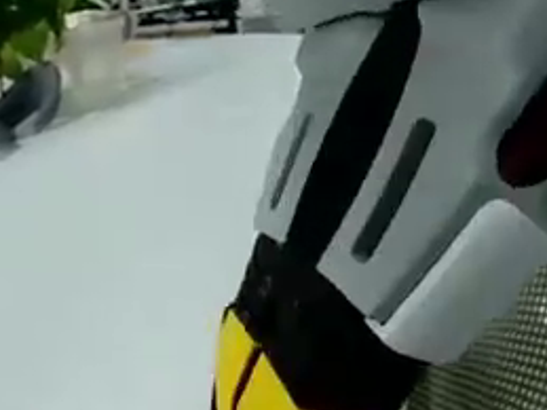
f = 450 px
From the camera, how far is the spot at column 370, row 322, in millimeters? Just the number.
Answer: 69
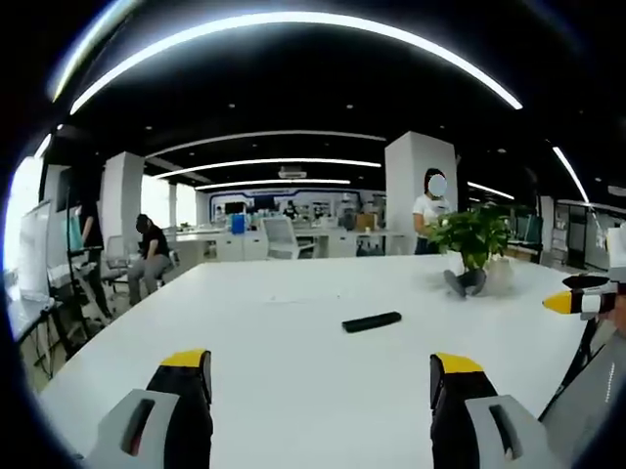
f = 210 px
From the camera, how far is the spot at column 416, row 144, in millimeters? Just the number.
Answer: 2672
